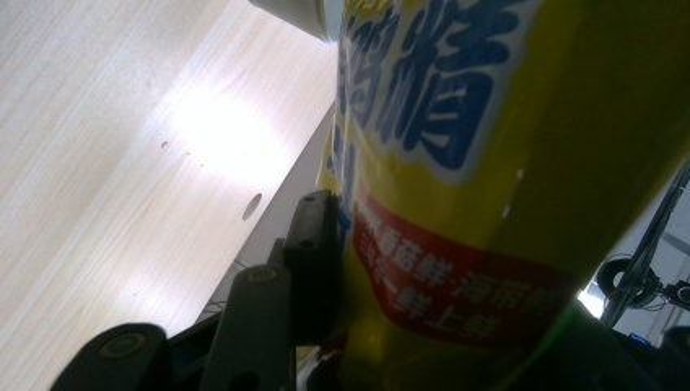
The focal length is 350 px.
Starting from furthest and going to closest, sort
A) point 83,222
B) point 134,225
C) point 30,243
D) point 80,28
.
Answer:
point 134,225 > point 83,222 > point 30,243 > point 80,28

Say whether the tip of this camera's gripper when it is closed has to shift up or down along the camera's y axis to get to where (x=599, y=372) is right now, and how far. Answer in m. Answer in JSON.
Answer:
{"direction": "down", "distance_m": 0.019}

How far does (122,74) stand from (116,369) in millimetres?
183

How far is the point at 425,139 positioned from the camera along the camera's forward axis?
52 mm

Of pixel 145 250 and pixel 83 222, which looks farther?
pixel 145 250

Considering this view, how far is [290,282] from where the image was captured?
0.239 feet

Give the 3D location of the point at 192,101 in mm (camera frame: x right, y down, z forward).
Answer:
(-112, -70, 260)

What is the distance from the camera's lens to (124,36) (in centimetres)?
17.6

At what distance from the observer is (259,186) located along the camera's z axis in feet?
1.765

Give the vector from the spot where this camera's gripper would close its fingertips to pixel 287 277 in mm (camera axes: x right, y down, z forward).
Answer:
(-21, 9, -39)

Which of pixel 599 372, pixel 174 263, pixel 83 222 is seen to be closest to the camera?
pixel 599 372

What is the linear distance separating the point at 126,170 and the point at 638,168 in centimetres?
26.0

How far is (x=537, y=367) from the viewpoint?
0.197ft

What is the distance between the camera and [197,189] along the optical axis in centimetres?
34.6

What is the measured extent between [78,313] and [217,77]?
0.211m

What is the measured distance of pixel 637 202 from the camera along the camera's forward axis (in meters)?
0.045

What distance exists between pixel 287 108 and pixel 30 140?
32.1 cm

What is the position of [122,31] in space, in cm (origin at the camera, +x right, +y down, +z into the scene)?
(-10.9, -8.1, 17.3)

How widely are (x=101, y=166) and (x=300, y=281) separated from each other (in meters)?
0.190

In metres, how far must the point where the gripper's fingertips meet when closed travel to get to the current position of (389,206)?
0.055

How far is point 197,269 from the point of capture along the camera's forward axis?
0.475 meters

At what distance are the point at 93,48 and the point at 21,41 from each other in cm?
3.1

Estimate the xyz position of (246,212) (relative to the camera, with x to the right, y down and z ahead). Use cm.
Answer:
(-15.0, 2.5, 54.6)

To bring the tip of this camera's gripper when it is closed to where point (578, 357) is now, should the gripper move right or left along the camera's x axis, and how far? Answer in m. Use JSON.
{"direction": "right", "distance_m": 0.029}

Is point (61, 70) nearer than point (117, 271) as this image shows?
Yes

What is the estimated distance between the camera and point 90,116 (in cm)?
18.2

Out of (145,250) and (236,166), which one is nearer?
(145,250)
